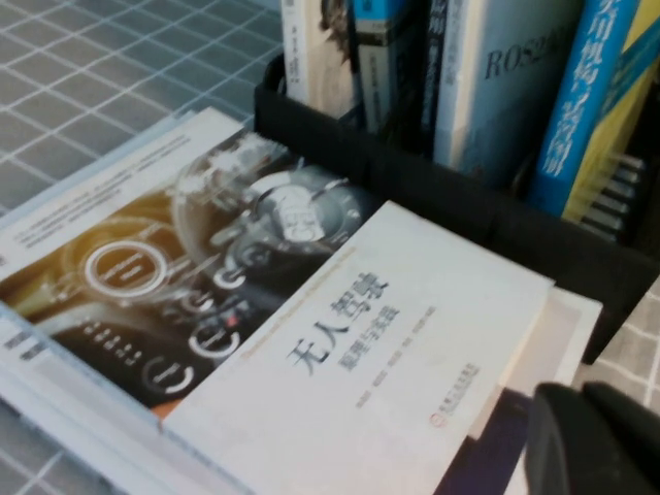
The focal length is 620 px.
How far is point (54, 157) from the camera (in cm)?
45.5
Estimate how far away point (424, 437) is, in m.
0.27
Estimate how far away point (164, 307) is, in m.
0.30
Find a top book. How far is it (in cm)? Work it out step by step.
Position in the image: (309, 308)
Edge pixels: (304, 284), (460, 445)
Size in pixels = √((460 − 304)² + (445 − 284)²) = 224 px
Real size ≈ 10.8 cm
Distance = focal length × real size ÷ size in pixels = 620 × 10.8 ÷ 224 = 29.9 cm
